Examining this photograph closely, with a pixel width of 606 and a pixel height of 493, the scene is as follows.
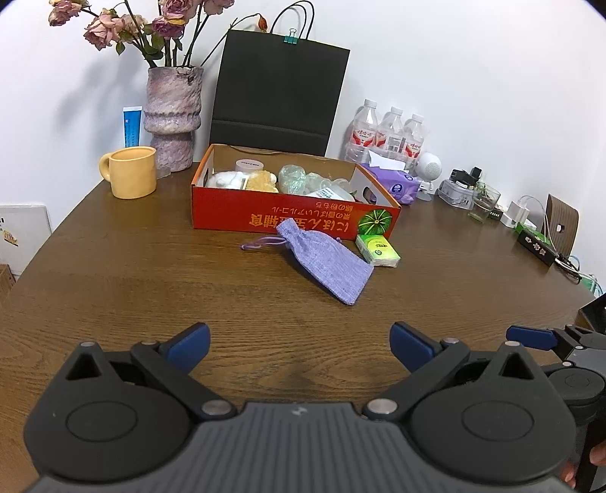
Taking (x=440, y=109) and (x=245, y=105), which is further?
(x=440, y=109)

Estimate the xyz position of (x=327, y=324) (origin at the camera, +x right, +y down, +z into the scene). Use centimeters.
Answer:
(3.0, 7.4, 30.1)

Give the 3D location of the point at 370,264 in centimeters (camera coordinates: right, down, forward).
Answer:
(10.3, 1.4, 40.6)

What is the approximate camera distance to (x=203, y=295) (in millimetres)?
298

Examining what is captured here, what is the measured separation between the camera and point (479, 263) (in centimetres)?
49.7

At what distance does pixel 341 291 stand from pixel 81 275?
324mm

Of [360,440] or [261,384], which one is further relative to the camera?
[261,384]

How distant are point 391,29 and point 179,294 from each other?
0.75m

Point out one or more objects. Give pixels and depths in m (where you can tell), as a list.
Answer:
- black paper bag (277, 91): 0.495 m
- purple drawstring pouch (326, 262): 0.344 m
- yellow mug (131, 173): 0.414 m
- open red cardboard box (295, 218)
- green tissue pack (378, 249): 0.413 m
- wooden table (152, 288): 0.288 m

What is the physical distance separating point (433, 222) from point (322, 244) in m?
0.38

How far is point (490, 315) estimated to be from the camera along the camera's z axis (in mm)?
362

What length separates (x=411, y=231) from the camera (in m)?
0.54

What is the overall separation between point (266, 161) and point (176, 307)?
15.41 inches

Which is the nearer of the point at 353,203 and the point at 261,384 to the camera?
the point at 261,384

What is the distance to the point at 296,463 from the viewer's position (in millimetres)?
42

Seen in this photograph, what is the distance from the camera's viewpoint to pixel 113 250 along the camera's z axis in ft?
1.06

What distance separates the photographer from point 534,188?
0.87 meters

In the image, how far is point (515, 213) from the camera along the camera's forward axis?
0.75 meters
